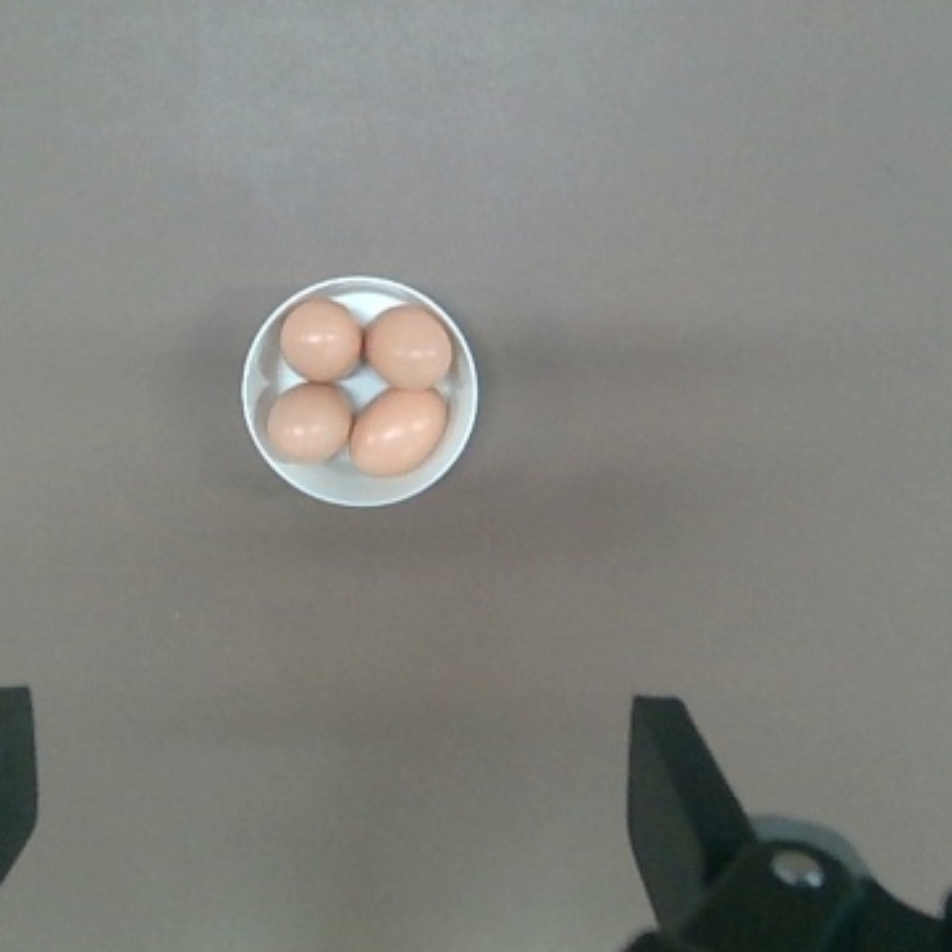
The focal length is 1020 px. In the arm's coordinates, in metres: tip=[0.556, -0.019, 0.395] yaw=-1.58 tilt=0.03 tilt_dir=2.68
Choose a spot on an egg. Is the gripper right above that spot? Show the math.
Egg: pixel (397, 431)
Spot straight below the gripper: (388, 371)
Offset right in the picture: about 0.004 m
Offset up in the picture: about -0.028 m
Picture right, in the arm's axes = (cos(yaw), sin(yaw)) = (cos(-1.58), sin(-1.58)) = (-0.009, -1.000)
Picture up, in the arm's axes = (-sin(yaw), cos(yaw)) = (1.000, -0.009)
Move = offset right * picture right + offset up * picture up = 0.004 * (-0.009, -1.000) + (-0.028) * (1.000, -0.009) = (-0.028, -0.004) m
Target = tip + move = (0.556, -0.019) + (-0.028, -0.004) = (0.528, -0.023) m
Distance to move = sqrt((-0.028)^2 + (-0.004)^2) = 0.028 m
Lined up (within 0.02 m)? 0.028 >= 0.02, so no
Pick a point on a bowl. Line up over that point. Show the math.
Bowl: pixel (368, 295)
Spot straight below the gripper: (388, 371)
Offset right in the picture: about -0.011 m
Offset up in the picture: about 0.035 m
Picture right, in the arm's axes = (cos(yaw), sin(yaw)) = (cos(-1.58), sin(-1.58)) = (-0.009, -1.000)
Picture up, in the arm's axes = (-sin(yaw), cos(yaw)) = (1.000, -0.009)
Move = offset right * picture right + offset up * picture up = -0.011 * (-0.009, -1.000) + 0.035 * (1.000, -0.009) = (0.035, 0.011) m
Target = tip + move = (0.556, -0.019) + (0.035, 0.011) = (0.591, -0.008) m
Distance to move = sqrt(0.035^2 + 0.011^2) = 0.037 m
Lined up before the move (within 0.02 m)? 0.037 >= 0.02, so no
